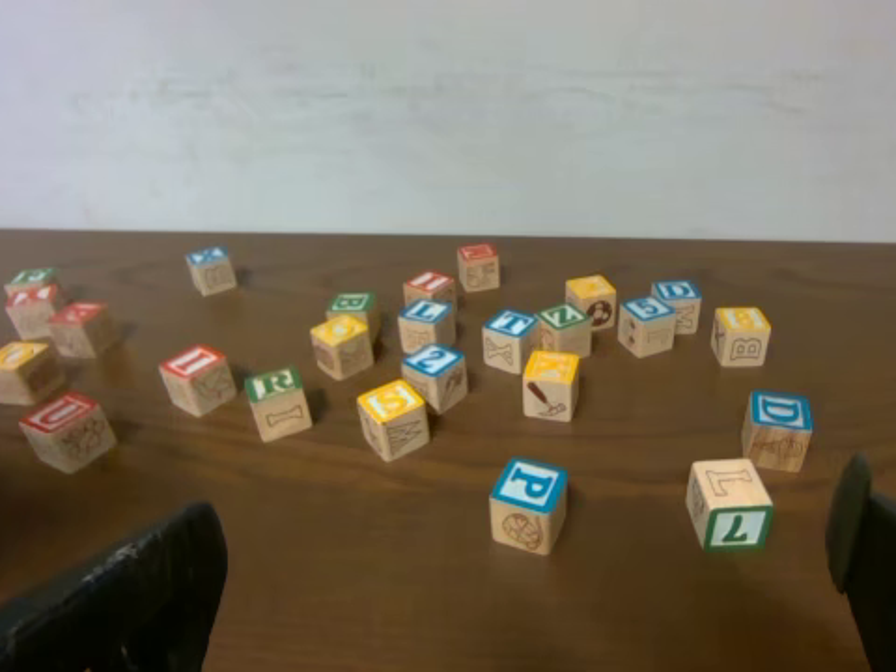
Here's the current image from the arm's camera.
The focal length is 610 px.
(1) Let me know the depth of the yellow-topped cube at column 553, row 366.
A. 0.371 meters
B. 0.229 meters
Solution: A
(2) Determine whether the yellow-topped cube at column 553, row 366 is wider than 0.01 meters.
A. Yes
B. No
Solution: A
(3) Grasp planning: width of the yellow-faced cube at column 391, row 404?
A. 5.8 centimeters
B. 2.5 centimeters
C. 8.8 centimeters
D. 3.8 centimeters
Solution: D
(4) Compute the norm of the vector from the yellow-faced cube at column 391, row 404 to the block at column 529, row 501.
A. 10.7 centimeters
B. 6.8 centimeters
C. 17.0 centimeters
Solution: A
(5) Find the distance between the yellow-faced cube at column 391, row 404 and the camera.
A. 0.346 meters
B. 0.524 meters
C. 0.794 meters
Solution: A
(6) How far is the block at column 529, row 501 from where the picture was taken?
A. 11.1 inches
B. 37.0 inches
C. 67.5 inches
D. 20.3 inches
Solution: A
